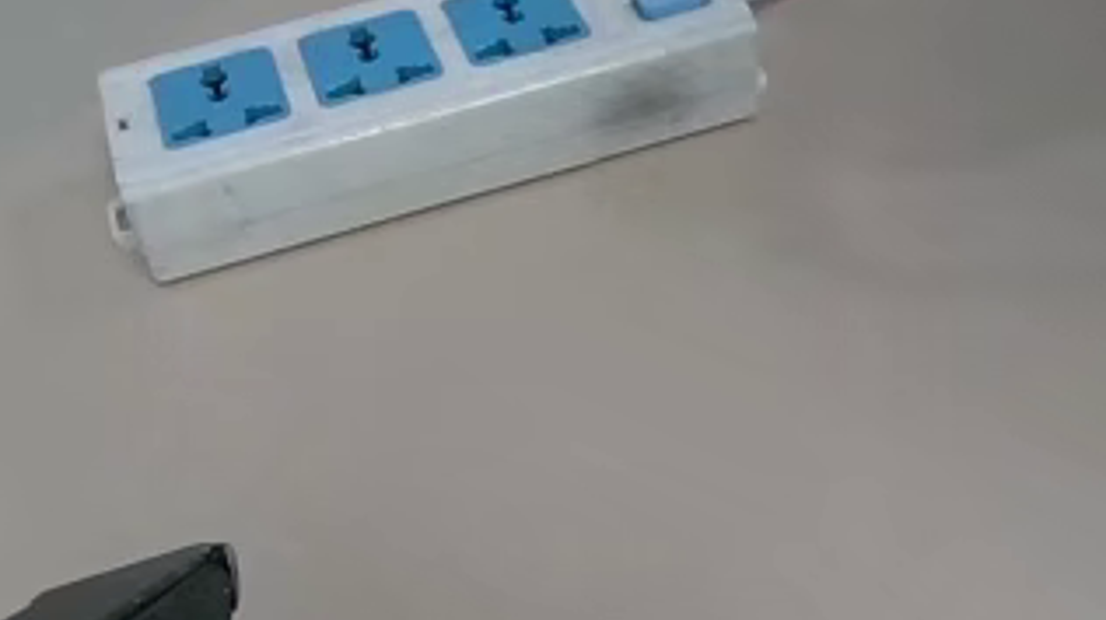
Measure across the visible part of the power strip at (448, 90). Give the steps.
True span ≈ 17.4 cm
Edge pixels: (117, 181), (745, 9)
Span in pixels = √((745 − 117)² + (181 − 9)²) = 651 px
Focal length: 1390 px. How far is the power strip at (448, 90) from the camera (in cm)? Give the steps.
Depth = focal length × true span ÷ span in pixels = 1390 × 17.4 ÷ 651 = 37.2 cm
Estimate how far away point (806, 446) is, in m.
0.325
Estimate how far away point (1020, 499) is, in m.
0.311
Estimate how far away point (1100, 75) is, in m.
0.393
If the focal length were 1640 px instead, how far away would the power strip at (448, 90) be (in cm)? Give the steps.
Depth = focal length × true span ÷ span in pixels = 1640 × 17.4 ÷ 651 = 43.8 cm
